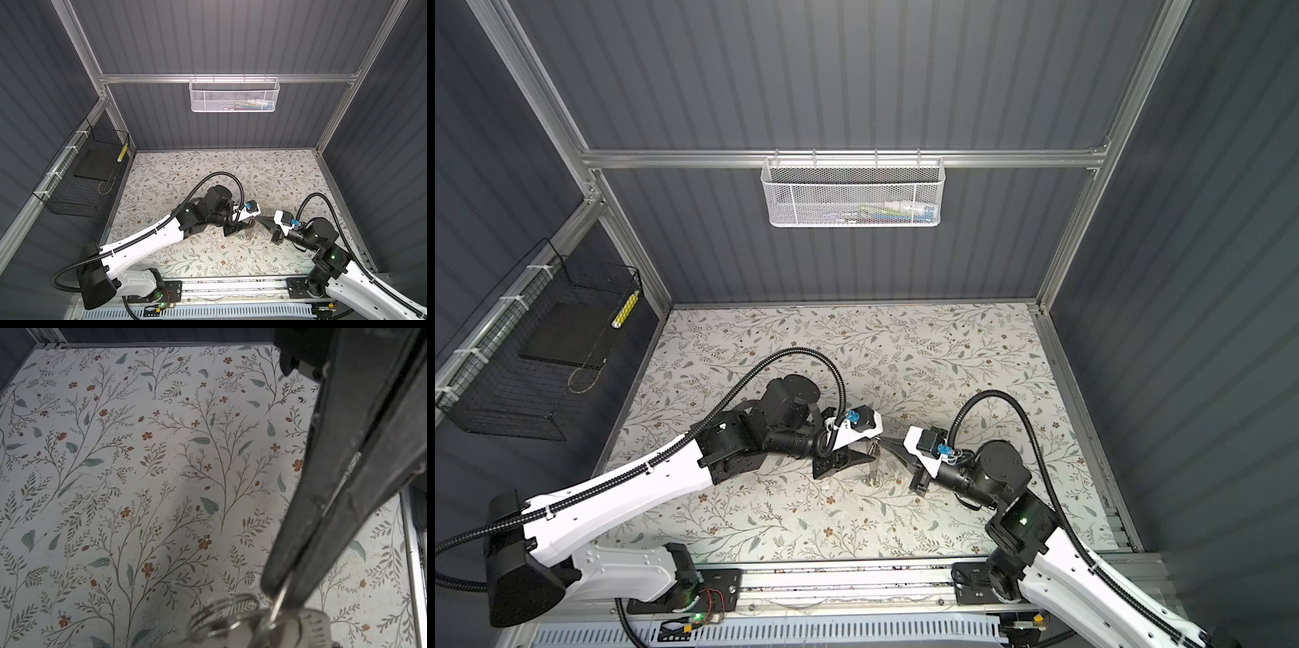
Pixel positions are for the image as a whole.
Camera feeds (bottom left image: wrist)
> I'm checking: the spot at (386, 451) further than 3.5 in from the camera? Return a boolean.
False
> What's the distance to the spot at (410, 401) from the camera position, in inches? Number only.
2.2
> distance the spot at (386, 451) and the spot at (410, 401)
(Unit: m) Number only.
0.012
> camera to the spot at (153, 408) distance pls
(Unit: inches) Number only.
20.7
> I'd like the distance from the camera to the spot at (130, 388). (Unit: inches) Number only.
22.3
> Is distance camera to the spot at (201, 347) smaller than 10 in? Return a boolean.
False
